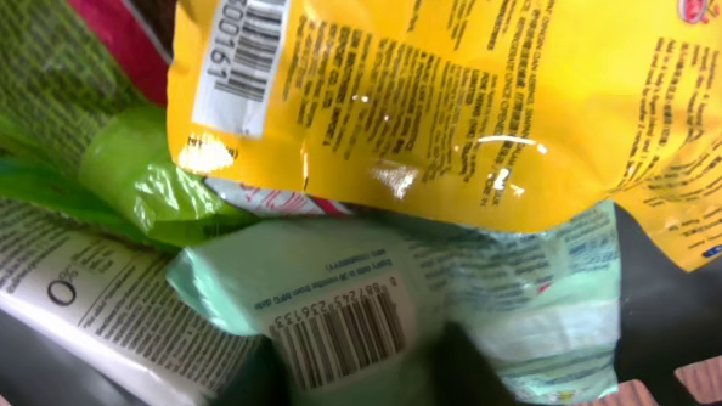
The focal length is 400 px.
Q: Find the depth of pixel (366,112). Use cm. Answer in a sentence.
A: From the lens, pixel (366,112) is about 7.6 cm away.
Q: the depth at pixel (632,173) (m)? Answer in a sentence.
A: Seen from the camera, pixel (632,173) lies at a depth of 0.085 m.
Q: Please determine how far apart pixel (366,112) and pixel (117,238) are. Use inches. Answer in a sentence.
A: Measured in 3D, the distance from pixel (366,112) to pixel (117,238) is 2.5 in.
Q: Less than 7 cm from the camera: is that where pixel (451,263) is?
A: no
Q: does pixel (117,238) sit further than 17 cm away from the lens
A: no
